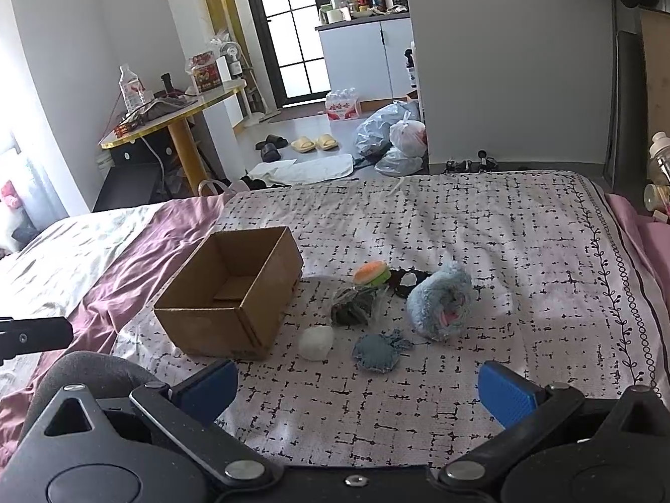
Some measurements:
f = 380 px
Query: To decrease the gap between the white soft block at (317, 343) and the fluffy blue plush at (439, 305) by moving only the white soft block at (317, 343), do I sweep it left or right in the image?
Result: right
Query: If a tool sweeps the fluffy blue plush at (439, 305) leftward in the camera image, does the fluffy blue plush at (439, 305) get closer to the white soft block at (317, 343)?
Result: yes
